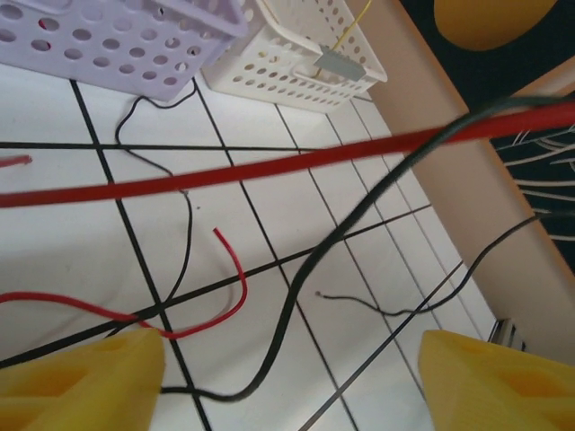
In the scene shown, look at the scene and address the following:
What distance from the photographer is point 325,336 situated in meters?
0.264

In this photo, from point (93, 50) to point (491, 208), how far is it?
58.9 centimetres

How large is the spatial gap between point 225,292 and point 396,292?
21.3cm

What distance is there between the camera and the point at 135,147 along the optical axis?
223mm

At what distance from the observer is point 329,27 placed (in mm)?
443

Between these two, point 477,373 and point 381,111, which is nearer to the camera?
point 477,373

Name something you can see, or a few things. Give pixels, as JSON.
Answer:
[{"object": "cables", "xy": [269, 172]}]

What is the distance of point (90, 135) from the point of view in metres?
0.205

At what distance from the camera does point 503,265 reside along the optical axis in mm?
577

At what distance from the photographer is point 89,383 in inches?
2.55

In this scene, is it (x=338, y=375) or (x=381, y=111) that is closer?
(x=338, y=375)

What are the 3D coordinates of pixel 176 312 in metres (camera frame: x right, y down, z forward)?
(-0.059, 0.051, 0.193)

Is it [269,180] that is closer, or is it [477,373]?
[477,373]

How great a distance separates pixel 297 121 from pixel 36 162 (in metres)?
0.263

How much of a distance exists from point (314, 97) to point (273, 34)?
0.430 feet

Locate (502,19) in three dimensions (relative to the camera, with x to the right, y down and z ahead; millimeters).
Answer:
(330, -301, 534)

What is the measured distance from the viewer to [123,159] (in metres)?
0.213

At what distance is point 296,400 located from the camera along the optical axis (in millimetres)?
220
